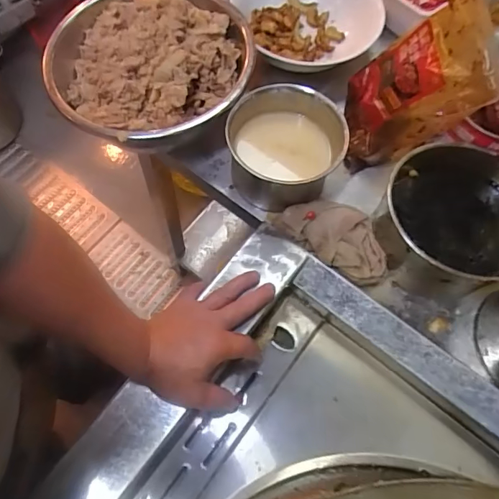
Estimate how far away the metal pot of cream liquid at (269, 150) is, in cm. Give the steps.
Edge pixels: (280, 83), (280, 211)
Physical size ≈ 15.7 cm
Size in the image = 211 - 83 = 128 px
Focal length ≈ 450 px
Distance from the camera = focal length × physical size / size in the image = 450 × 15.7 / 128 = 55.2 cm
